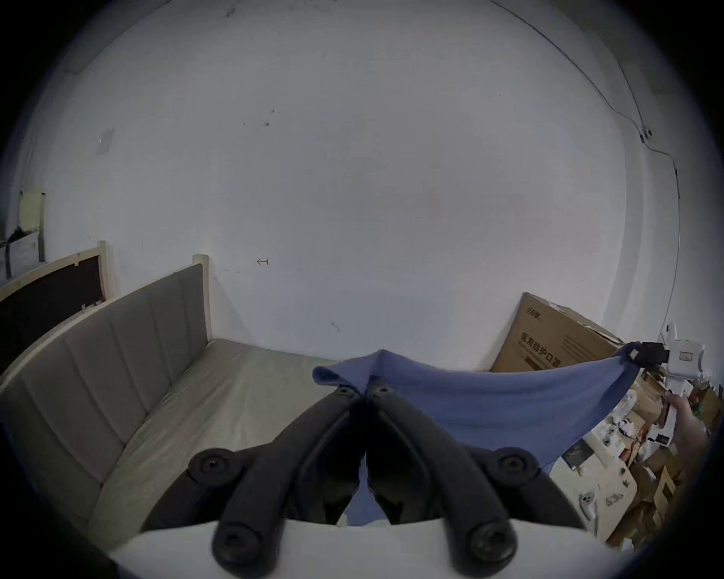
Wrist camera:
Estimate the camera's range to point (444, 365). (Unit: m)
About 1.012 metres.
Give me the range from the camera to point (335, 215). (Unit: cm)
About 75.2 centimetres.
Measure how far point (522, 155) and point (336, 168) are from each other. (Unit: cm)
About 88.4 centimetres.
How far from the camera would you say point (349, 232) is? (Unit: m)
About 0.777 metres.
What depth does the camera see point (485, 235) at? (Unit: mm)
About 817 millimetres.
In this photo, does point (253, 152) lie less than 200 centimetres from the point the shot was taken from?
Yes.
